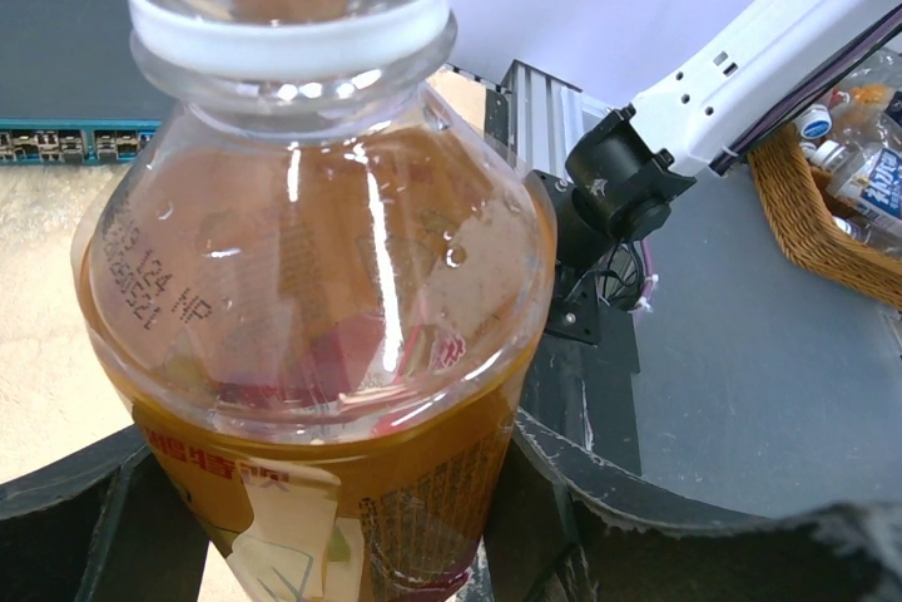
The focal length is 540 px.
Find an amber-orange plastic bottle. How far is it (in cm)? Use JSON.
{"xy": [317, 250], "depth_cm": 6.5}
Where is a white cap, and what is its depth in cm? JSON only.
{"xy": [302, 50], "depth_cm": 5.9}
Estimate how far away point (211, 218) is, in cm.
6.7
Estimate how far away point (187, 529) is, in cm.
11.0
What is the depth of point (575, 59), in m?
0.68
